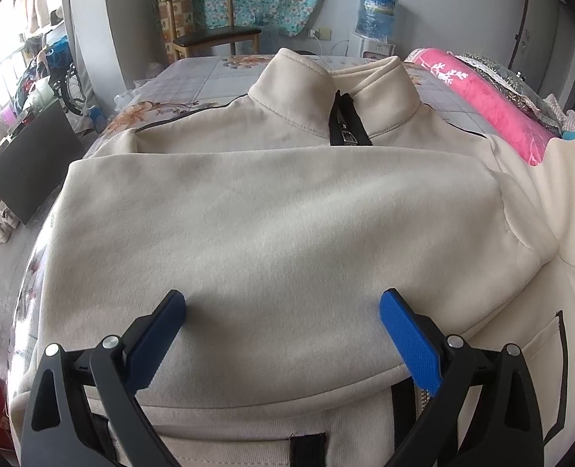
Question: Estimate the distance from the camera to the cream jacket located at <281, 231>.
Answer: That's 13.2 cm.

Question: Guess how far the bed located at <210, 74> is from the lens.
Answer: Its depth is about 31.1 cm.

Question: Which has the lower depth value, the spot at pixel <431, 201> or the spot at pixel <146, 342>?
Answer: The spot at pixel <146, 342> is nearer.

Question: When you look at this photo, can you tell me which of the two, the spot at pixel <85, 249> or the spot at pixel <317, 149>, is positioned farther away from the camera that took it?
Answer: It would be the spot at pixel <317, 149>.

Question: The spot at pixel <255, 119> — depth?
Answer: It's roughly 19.4 cm from the lens.

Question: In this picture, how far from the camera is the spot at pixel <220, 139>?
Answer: Depth: 19.3 cm.

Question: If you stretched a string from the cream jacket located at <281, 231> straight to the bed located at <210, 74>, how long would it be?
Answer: Around 33.2 cm.

